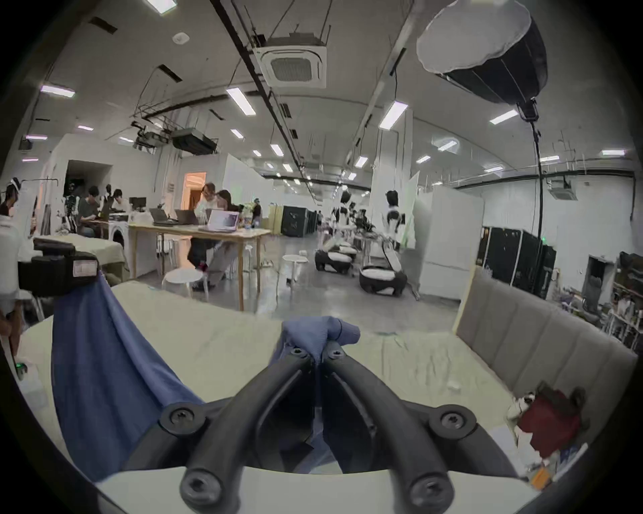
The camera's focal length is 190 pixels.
Work out which of pixel (396, 285) and pixel (223, 265) is closer to the camera.
Options: pixel (223, 265) | pixel (396, 285)
Answer: pixel (223, 265)
closer to camera: pixel (406, 288) or pixel (159, 213)?
Options: pixel (406, 288) | pixel (159, 213)
Answer: pixel (159, 213)
Please estimate how far pixel (159, 213) lies from pixel (301, 226).
Options: 62.89 m | 28.93 m | 6.12 m | 13.31 m
Answer: 6.12 m
Between pixel (405, 100) and pixel (301, 226), which is further from where the shot was taken?
Options: pixel (301, 226) | pixel (405, 100)
Answer: pixel (301, 226)
Camera-to-pixel (461, 181) range?
Options: 6.41 m | 11.96 m
Answer: 6.41 m
